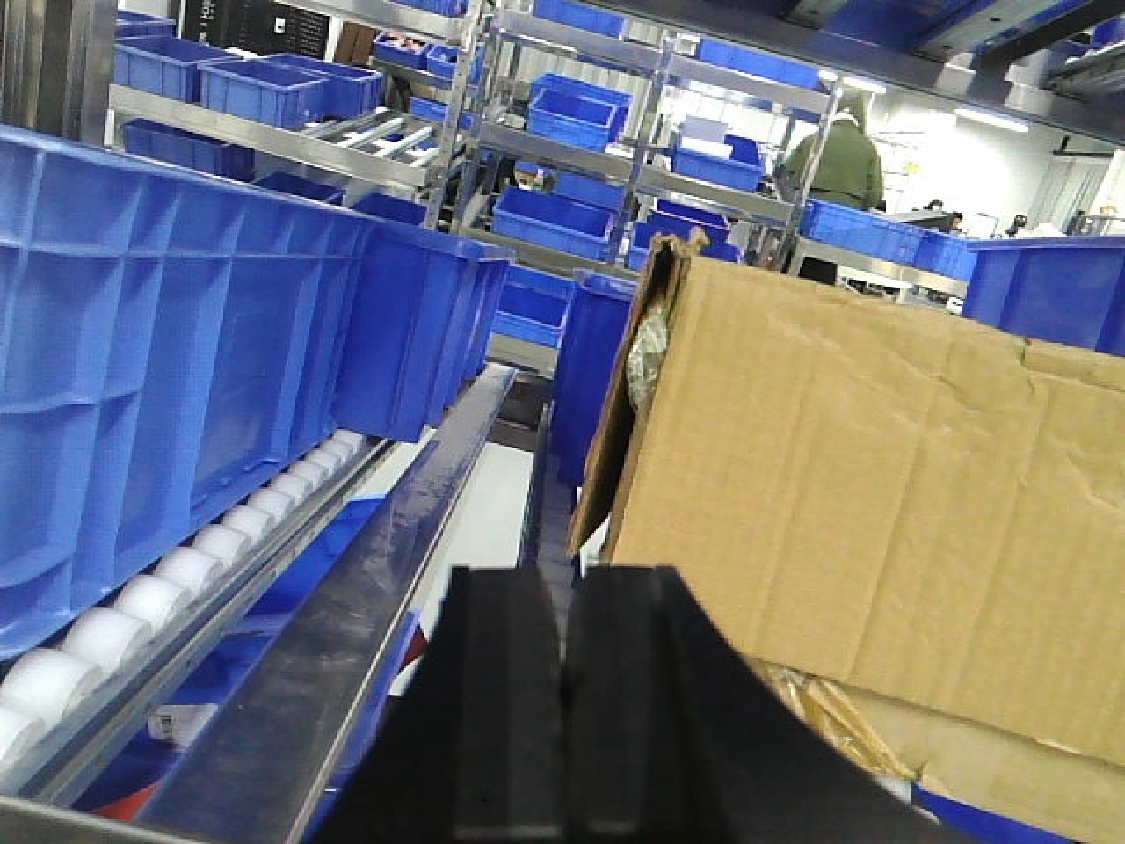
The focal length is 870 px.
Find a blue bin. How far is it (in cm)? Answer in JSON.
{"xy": [603, 298], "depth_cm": 65.2}
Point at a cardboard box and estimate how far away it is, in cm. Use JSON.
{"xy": [881, 484], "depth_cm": 34.8}
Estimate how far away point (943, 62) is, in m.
0.933
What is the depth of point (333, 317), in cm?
56.4
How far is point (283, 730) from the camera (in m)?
0.255
